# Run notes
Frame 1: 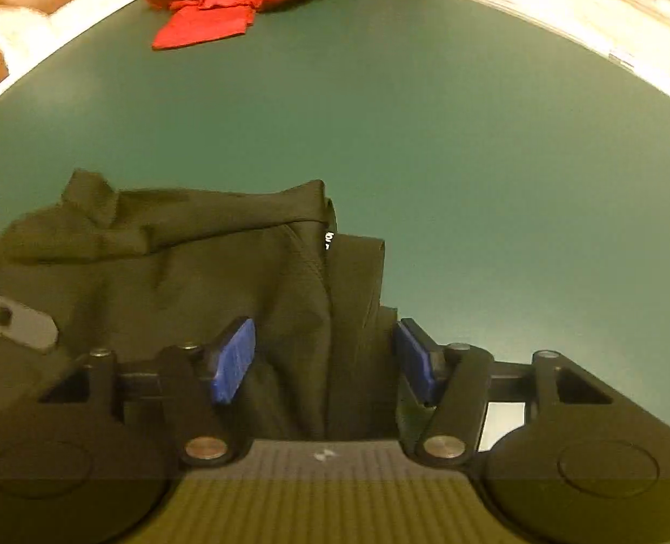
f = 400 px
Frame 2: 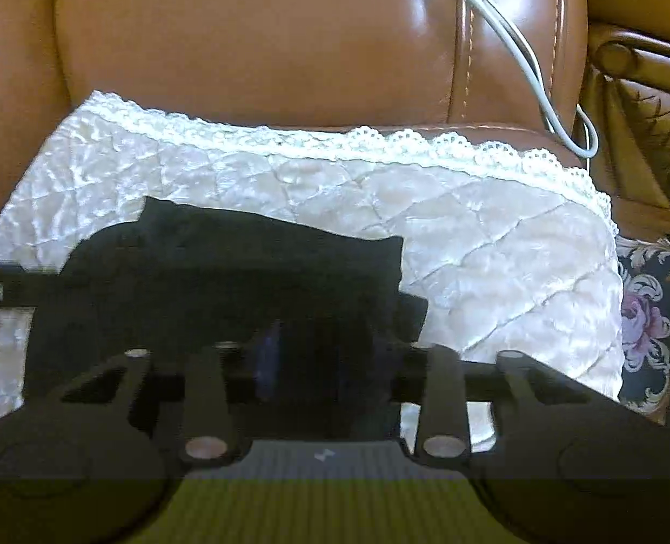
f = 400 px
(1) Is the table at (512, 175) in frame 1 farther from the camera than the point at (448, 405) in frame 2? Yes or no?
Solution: yes
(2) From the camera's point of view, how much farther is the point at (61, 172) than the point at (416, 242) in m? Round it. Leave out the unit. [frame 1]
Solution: 0.05
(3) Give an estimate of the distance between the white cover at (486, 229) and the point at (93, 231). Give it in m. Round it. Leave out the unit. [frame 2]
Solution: 0.28
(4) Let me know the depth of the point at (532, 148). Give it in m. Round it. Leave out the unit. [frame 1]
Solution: 0.24
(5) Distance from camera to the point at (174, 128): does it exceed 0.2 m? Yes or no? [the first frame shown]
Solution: yes
